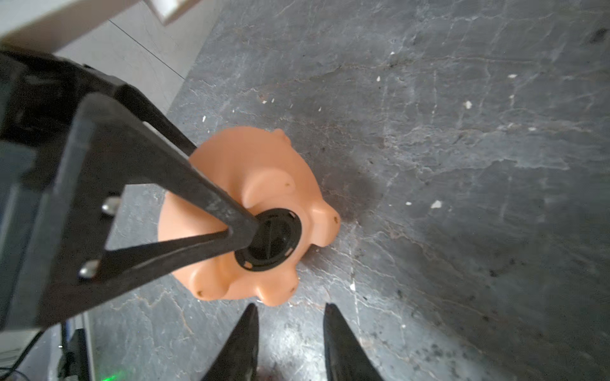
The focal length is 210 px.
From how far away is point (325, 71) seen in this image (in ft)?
0.74

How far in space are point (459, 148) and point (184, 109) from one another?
400mm

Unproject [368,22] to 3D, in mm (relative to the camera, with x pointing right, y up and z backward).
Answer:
(74, 156, -212)

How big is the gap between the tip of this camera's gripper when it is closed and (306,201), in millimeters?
55

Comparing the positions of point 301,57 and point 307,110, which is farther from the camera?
point 301,57

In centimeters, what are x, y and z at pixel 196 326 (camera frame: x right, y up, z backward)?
(-10.2, -13.4, -22.6)

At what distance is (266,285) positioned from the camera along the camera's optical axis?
12.8 centimetres

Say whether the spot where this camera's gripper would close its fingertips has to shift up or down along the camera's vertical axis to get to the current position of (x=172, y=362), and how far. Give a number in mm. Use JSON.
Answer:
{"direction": "down", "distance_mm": 123}

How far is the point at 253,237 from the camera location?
0.352 ft

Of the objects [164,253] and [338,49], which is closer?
[164,253]

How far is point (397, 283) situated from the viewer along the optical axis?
0.464ft

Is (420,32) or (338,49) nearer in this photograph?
(420,32)

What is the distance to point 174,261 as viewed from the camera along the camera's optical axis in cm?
8.6

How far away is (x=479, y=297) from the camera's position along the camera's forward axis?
4.68 inches

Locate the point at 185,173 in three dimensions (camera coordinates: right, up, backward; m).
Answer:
(-0.036, 0.005, -0.072)

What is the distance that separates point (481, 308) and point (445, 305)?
16 millimetres

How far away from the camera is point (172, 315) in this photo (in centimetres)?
25.2

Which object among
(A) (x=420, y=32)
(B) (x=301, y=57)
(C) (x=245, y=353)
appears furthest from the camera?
(B) (x=301, y=57)

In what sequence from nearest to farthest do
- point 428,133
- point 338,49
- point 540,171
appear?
point 540,171 < point 428,133 < point 338,49

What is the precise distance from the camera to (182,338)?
0.763ft

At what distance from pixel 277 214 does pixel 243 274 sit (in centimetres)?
3.7

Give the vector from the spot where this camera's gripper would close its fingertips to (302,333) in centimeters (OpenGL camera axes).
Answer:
(0.6, -5.2, -7.1)

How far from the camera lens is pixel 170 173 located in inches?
2.69

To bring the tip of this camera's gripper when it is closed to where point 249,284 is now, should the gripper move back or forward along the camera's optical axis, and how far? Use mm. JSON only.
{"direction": "forward", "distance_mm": 29}

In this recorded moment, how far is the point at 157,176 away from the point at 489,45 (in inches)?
8.61

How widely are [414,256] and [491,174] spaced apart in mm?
65

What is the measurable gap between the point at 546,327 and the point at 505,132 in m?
0.10
